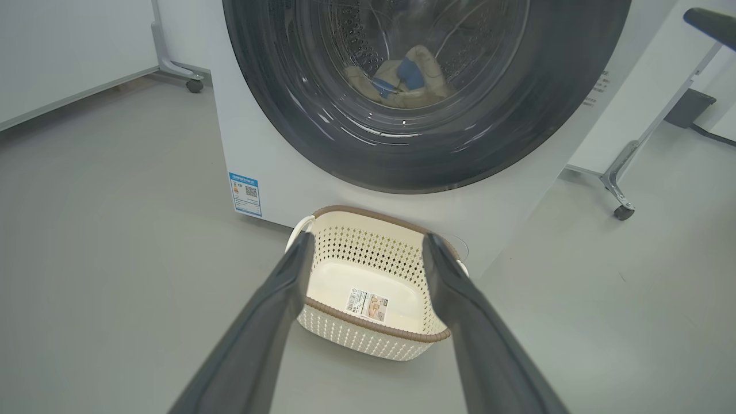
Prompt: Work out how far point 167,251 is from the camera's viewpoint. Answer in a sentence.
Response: Relative to the camera, point 167,251 sits at a depth of 562 mm.

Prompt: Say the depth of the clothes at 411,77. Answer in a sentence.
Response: Relative to the camera, the clothes at 411,77 sit at a depth of 508 mm.

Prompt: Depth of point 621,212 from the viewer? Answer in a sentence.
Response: The depth at point 621,212 is 959 mm.

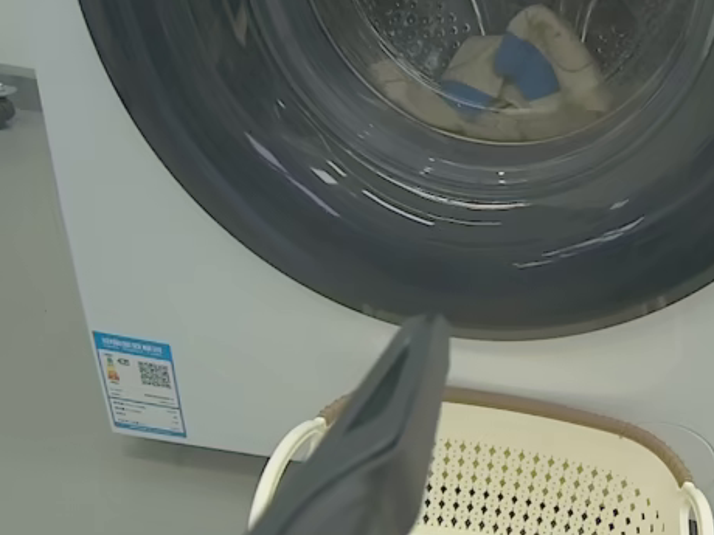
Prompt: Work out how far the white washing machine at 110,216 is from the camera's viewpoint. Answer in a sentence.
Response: Relative to the camera, the white washing machine at 110,216 sits at a depth of 610 mm.

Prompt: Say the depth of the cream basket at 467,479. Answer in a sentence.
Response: Relative to the camera, the cream basket at 467,479 sits at a depth of 628 mm.

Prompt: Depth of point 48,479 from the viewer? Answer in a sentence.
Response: The depth at point 48,479 is 741 mm.

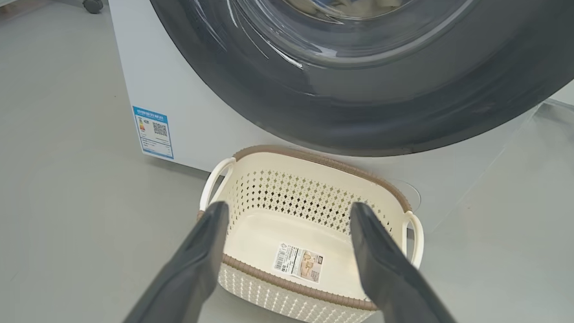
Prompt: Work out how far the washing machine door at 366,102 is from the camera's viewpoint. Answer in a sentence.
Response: Relative to the camera, the washing machine door at 366,102 sits at a depth of 381 mm.

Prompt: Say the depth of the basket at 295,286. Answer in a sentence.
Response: Relative to the camera, the basket at 295,286 sits at a depth of 347 mm.

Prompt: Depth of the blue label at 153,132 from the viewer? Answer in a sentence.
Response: The depth at the blue label at 153,132 is 566 mm.

